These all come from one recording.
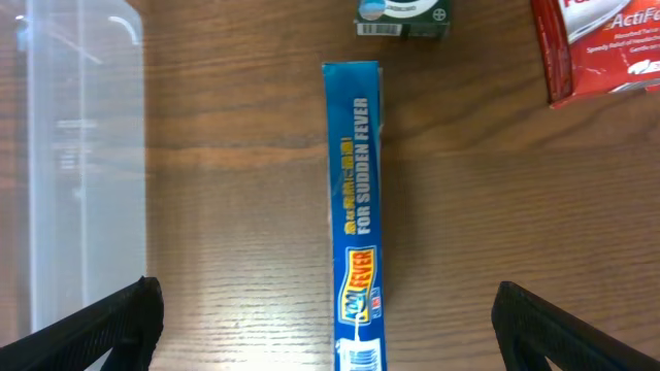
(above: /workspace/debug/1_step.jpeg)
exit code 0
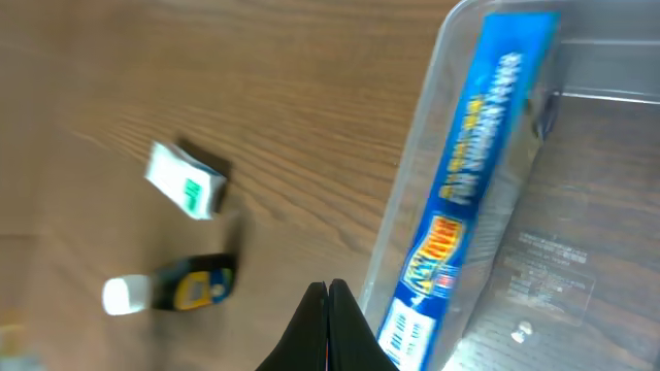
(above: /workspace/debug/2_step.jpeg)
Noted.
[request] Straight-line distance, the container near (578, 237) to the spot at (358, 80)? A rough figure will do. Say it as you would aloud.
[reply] eight inches
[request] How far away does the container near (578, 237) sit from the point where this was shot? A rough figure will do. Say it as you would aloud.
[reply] eight inches
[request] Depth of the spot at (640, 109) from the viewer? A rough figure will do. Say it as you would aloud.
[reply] seven inches
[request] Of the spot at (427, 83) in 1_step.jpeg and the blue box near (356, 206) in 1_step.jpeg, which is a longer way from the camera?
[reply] the spot at (427, 83) in 1_step.jpeg
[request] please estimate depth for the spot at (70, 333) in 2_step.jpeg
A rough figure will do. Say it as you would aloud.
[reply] twenty-three inches
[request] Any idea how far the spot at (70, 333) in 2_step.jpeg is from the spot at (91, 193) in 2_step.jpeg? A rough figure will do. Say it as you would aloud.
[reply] ten inches
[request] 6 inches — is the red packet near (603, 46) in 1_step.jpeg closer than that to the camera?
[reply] no
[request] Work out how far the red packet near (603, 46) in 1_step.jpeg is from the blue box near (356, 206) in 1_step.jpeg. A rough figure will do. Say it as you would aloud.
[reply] seven inches
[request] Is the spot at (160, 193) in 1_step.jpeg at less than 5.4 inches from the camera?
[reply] no
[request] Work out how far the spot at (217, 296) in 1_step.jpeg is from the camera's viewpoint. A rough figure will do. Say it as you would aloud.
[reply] ten inches
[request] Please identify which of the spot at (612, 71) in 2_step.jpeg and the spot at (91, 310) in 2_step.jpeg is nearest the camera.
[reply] the spot at (612, 71) in 2_step.jpeg
